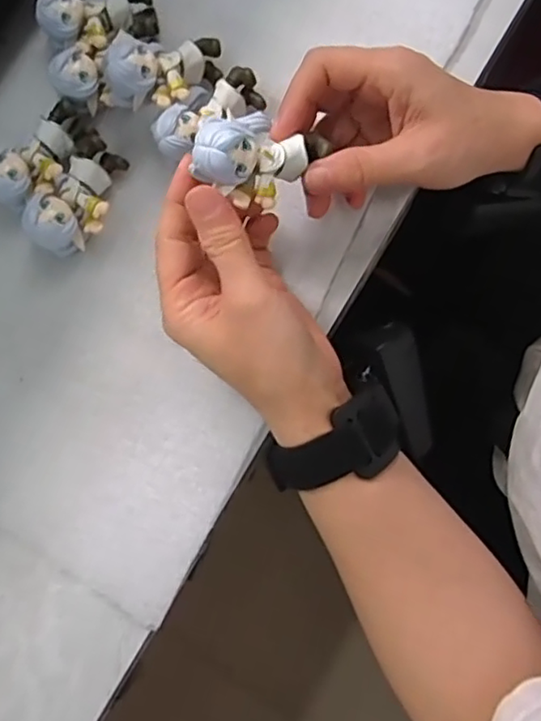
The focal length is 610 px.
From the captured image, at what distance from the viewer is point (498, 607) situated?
0.962 feet

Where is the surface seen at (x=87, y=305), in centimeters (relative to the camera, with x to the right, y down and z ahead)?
(-9.7, -3.1, 33.8)

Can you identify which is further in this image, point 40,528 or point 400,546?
point 40,528

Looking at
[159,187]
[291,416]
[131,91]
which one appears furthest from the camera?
[159,187]

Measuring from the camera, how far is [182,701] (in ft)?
5.205

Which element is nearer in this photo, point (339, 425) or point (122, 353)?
point (339, 425)

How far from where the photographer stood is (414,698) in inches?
11.70

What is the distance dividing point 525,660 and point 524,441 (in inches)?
3.95

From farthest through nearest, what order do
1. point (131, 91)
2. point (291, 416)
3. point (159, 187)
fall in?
1. point (159, 187)
2. point (131, 91)
3. point (291, 416)

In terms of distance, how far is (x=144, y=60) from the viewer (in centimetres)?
30.0

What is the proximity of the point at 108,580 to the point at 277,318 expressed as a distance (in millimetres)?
165

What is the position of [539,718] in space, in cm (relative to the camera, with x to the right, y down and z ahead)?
(10.6, 13.9, 24.9)

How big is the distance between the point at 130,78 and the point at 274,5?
106 millimetres

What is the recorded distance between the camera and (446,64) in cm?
32.5

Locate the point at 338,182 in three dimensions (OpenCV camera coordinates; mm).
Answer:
(33, -85, 281)

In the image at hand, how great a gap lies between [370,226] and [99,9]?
0.190 meters

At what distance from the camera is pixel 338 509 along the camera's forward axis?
0.285 metres

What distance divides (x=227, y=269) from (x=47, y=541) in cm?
17.5

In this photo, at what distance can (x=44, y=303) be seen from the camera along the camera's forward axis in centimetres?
34.0

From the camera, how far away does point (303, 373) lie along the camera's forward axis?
270 mm

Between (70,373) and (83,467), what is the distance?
0.049 meters

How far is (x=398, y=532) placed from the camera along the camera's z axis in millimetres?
290
